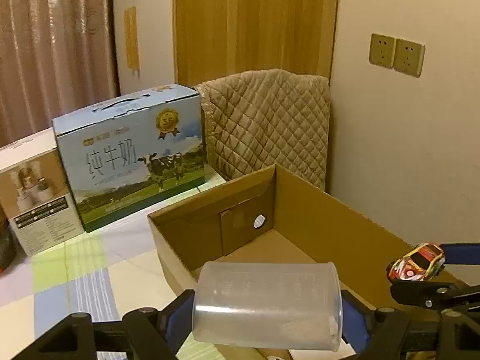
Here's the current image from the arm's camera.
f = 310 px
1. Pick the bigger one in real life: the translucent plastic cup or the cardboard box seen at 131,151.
the cardboard box
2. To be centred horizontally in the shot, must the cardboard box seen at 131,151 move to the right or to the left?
right
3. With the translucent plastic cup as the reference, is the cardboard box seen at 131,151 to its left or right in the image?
left
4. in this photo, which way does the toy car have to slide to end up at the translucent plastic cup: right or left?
left
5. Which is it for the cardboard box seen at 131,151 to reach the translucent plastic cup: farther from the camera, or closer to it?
closer
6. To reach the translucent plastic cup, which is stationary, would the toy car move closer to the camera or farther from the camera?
closer
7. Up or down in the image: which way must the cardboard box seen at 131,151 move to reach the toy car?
down
